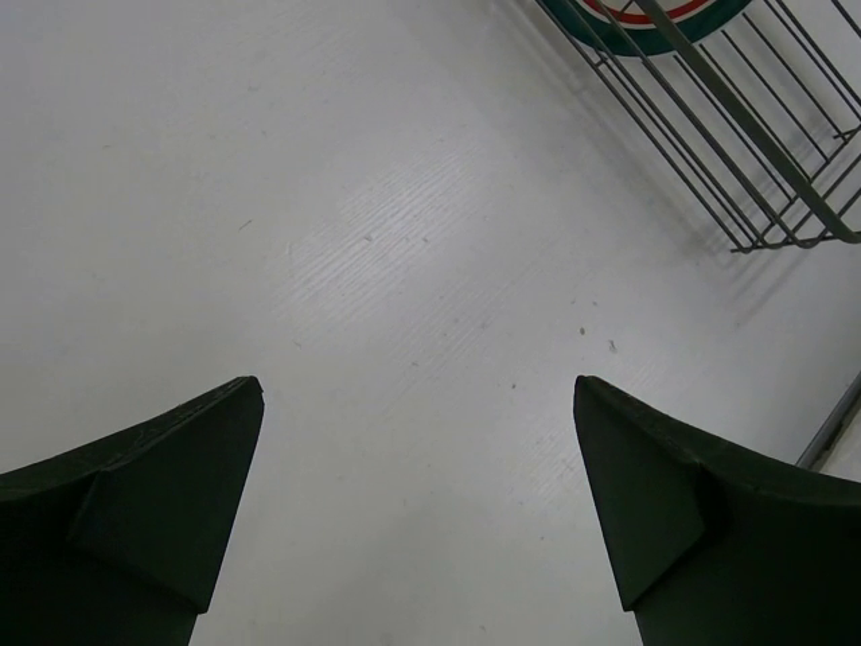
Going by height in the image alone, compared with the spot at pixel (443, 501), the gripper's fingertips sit higher.
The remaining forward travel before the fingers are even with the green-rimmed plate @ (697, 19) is 30 cm.
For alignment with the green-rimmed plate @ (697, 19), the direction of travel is right.
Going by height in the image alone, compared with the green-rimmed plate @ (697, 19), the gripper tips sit lower.
